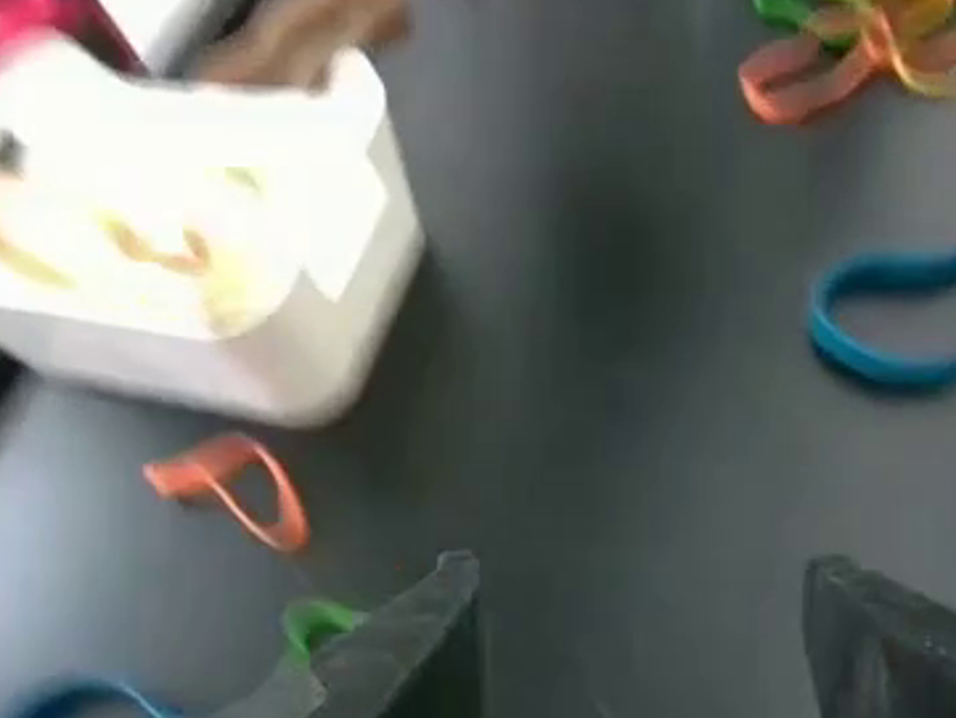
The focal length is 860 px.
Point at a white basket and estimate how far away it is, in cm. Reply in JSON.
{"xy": [279, 369], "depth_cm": 33.0}
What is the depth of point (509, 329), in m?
0.375
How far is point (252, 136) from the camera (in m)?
0.394
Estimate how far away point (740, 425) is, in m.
0.333
